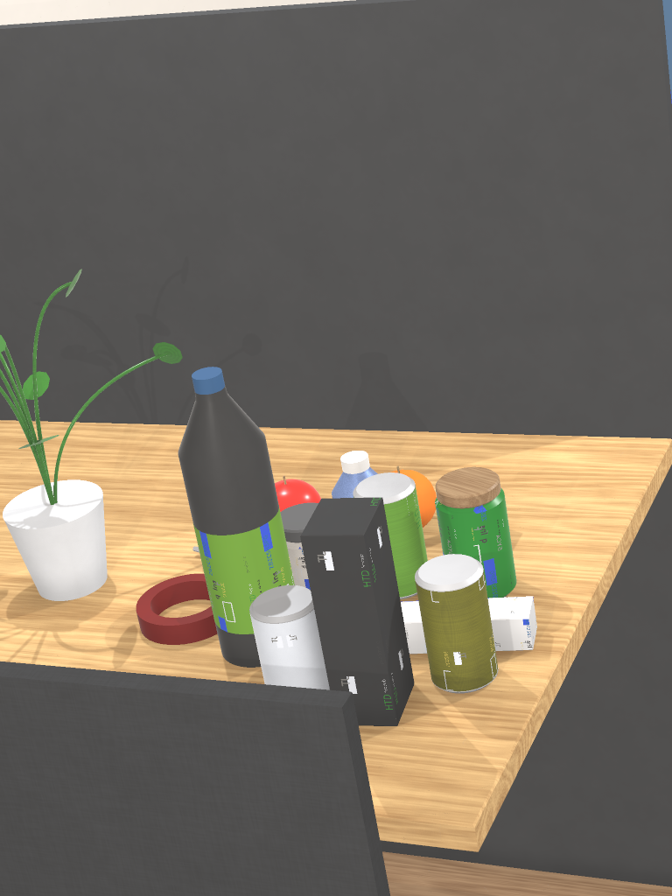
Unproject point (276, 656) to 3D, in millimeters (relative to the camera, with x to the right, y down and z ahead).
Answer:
(-56, 198, 1826)

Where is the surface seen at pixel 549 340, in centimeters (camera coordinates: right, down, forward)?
(26.1, -13.2, 236.8)

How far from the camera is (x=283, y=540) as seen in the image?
6.382 feet

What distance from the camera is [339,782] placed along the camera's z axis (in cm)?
141.3

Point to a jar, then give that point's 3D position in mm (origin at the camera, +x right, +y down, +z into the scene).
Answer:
[477, 524], at (144, 78, 1961)

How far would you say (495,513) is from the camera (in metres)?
1.965

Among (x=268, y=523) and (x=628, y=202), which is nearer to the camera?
(x=268, y=523)

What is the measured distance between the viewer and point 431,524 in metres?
2.183

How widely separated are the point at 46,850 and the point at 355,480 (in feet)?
2.070

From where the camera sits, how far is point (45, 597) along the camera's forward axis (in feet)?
7.125

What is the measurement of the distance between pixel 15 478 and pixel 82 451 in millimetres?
96

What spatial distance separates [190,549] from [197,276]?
1.477ft

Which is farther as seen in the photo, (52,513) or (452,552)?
(52,513)

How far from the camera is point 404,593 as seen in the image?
2.037 metres

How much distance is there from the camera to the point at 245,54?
234.3cm

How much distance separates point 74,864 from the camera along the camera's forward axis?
1.564 meters

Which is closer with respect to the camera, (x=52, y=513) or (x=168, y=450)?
(x=52, y=513)

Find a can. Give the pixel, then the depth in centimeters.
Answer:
(457,623), 182.6 centimeters

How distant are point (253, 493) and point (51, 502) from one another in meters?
0.350
